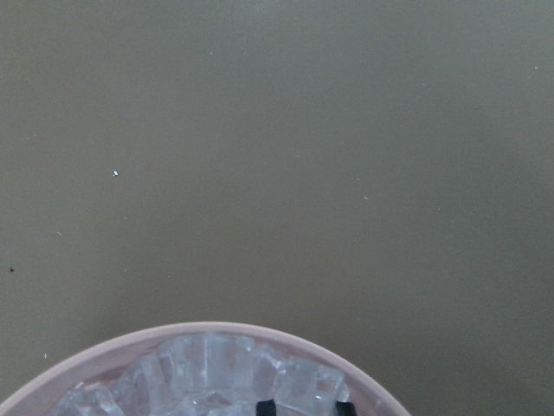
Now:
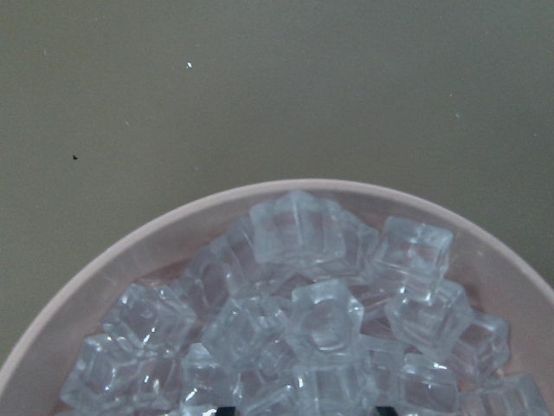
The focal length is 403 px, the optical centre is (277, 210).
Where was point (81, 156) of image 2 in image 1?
[17, 268]
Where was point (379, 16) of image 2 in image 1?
[288, 114]
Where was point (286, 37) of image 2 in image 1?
[204, 140]
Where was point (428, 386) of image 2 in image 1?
out of view
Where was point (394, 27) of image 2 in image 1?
[302, 122]
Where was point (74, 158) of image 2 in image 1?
[11, 270]
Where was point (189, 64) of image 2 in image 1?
[115, 173]
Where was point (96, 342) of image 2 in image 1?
out of view
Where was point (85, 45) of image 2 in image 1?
[18, 164]
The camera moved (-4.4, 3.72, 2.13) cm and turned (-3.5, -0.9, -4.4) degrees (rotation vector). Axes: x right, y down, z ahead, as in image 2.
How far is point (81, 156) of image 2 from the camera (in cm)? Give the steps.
Match in image 1: (17, 268)
Lens distortion: small
With the camera's turn undone = (17, 268) rotated by (3.5, 0.9, 4.4) degrees = (25, 223)
Parallax in y = 223 - 156 = 67 px
Pixels from centre = 223 - 210 = 13 px
Depth = (focal length * move down - pixels from centre * move ahead) / parallax = (403 * 3.72 - 13 * 2.13) / 67 = (1499.16 - 27.69) / 67 = 1471.47 / 67 = 22.0 cm
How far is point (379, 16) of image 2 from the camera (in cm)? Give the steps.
Match in image 1: (288, 114)
Lens distortion: small
With the camera's turn undone = (288, 114) rotated by (3.5, 0.9, 4.4) degrees = (303, 89)
Parallax in x = 303 - 379 = -76 px
Pixels from centre = 303 - 277 = 26 px
Depth = (focal length * move right - pixels from centre * move ahead) / parallax = (403 * (-4.4) - 26 * 2.13) / (-76) = (-1773.2 - 55.38) / (-76) = -1828.58 / (-76) = 24.1 cm
